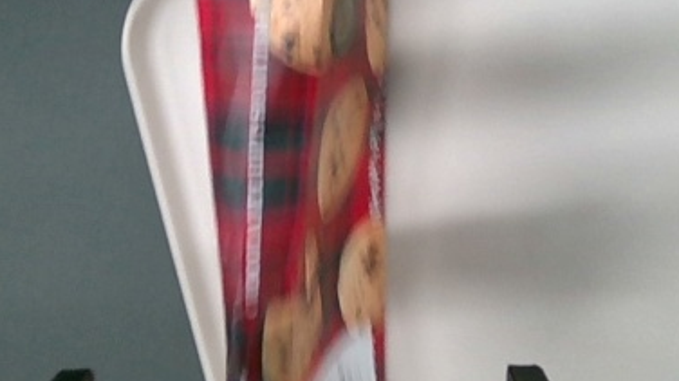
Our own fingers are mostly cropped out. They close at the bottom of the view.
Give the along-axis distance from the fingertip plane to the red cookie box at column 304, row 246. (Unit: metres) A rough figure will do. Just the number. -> 0.02
